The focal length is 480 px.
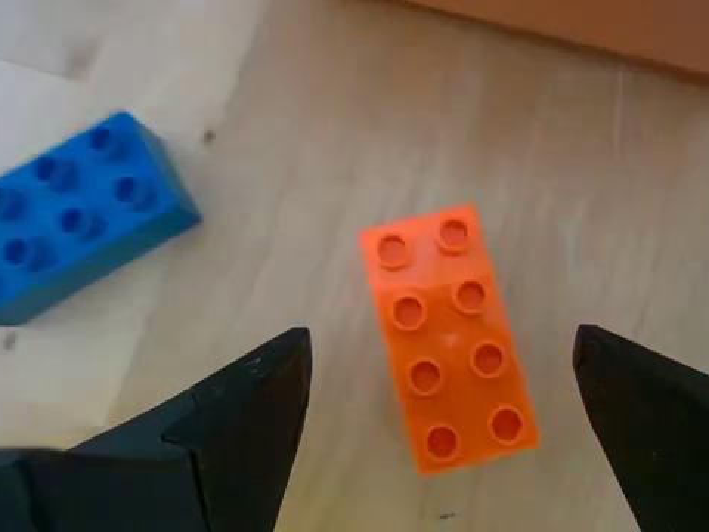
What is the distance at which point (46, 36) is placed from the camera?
162 mm

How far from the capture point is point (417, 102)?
14.7cm

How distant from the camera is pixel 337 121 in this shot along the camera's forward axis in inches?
5.87

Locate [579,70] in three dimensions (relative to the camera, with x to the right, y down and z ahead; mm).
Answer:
(71, -61, 144)

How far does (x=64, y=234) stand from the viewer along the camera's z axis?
0.422ft

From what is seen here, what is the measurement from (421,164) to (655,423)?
95mm

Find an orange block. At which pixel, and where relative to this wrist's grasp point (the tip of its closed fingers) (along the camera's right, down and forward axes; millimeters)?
(448,339), offset (3, -2, 7)

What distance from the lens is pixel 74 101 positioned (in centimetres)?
15.8

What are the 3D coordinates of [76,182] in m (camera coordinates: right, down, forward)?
(-0.074, -0.022, 0.134)

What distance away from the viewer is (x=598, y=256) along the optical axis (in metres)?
0.14

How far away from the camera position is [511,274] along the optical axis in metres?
0.14

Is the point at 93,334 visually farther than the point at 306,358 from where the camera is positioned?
Yes

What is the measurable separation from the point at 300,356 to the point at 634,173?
11.3cm

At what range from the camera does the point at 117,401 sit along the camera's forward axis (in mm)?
143

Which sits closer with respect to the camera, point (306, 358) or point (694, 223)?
point (306, 358)

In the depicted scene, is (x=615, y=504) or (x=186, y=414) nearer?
(x=186, y=414)

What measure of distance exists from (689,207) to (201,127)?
0.15 m

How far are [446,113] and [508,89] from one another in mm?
21
